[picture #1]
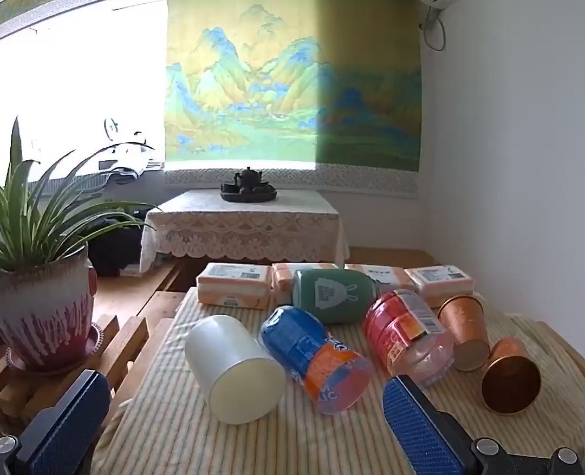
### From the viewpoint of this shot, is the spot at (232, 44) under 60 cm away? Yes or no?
No

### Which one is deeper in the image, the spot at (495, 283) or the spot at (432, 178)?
spot at (432, 178)

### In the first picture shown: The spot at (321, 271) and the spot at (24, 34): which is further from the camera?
spot at (24, 34)

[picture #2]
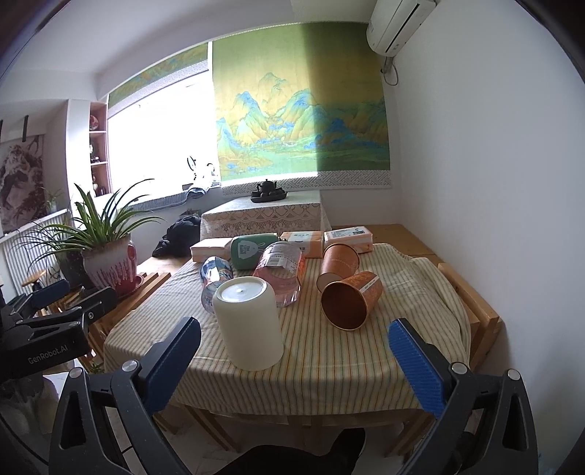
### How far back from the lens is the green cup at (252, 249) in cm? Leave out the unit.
47

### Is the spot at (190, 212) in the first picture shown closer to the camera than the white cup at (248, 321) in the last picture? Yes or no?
No

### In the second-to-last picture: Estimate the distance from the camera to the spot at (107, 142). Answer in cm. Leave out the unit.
222

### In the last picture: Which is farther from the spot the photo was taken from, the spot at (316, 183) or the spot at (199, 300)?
spot at (316, 183)

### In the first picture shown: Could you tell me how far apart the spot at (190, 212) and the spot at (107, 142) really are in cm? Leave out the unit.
164

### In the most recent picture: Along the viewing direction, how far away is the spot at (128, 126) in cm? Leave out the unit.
203

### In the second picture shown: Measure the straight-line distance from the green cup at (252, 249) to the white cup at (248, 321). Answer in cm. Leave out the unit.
27

